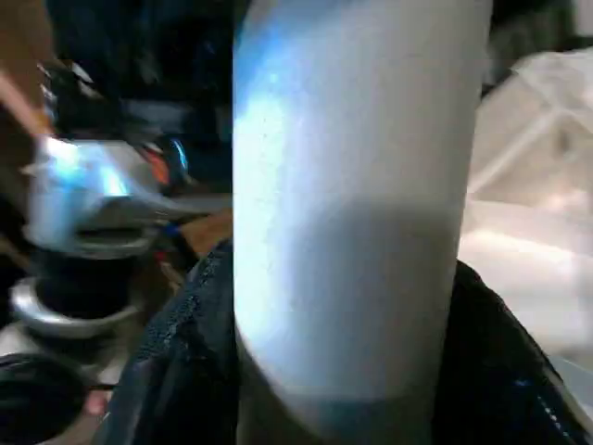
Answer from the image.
[INFO] depth at the spot at pixel (304, 419): 72 mm
[INFO] the leg at pixel (353, 233) z-depth: 61 mm
[INFO] the spot at pixel (378, 101) to the leg at pixel (353, 233) straight line: 21 mm
[INFO] the spot at pixel (321, 283)–the spot at pixel (304, 419) distance: 30 mm
[INFO] the spot at pixel (275, 347) to the spot at pixel (501, 312) dist: 44 mm
[INFO] the spot at pixel (321, 283) camera distance: 64 mm
